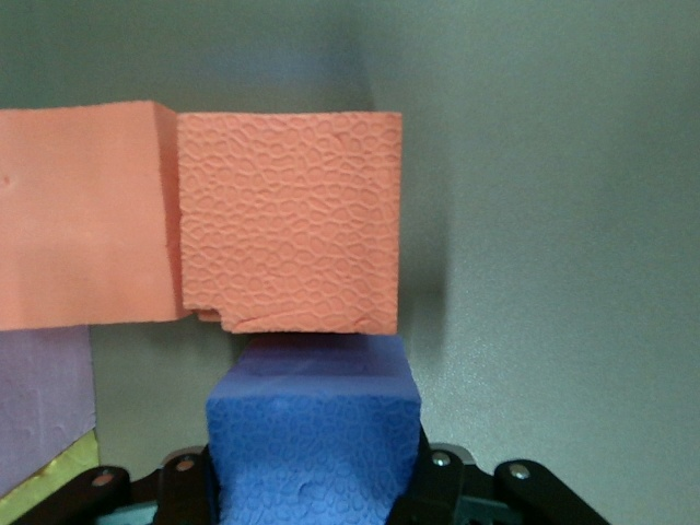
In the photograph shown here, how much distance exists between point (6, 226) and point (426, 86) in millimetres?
148

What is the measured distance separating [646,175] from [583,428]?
0.11 metres

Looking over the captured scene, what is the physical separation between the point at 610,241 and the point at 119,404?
221 mm

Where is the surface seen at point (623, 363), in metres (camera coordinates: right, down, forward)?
(0.113, 0.042, 0.175)

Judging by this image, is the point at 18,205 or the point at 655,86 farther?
the point at 655,86

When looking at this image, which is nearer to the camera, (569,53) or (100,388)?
(569,53)

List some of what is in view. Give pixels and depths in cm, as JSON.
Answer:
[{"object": "orange block", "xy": [287, 219], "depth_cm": 11.2}, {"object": "dark blue block", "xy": [318, 428], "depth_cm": 10.9}]

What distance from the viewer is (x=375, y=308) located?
0.371ft

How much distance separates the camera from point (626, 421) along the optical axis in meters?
0.18

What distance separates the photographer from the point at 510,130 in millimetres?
168

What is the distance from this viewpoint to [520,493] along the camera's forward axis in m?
0.10

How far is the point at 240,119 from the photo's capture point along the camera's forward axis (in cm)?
11.0

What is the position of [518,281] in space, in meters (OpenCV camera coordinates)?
(0.068, 0.007, 0.173)

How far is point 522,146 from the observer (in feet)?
0.55

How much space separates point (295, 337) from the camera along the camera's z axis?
0.507 feet

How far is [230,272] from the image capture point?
11.4 centimetres

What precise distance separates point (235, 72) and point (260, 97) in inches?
0.56

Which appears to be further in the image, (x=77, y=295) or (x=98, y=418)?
(x=98, y=418)
